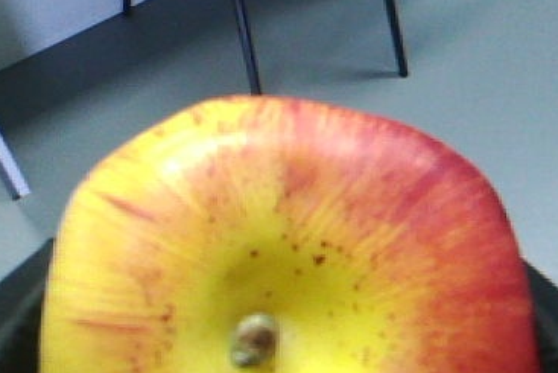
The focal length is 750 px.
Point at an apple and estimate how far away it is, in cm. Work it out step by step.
Pixel: (292, 300)
Edges: (44, 296), (529, 296)
Size in the image = 529 - 44 = 485 px
Actual size ~ 6.0 cm
Distance = focal length * actual size / size in the image = 750 * 6.0 / 485 = 9.3 cm
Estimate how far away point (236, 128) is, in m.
0.102
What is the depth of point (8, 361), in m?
0.087
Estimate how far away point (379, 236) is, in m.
0.096
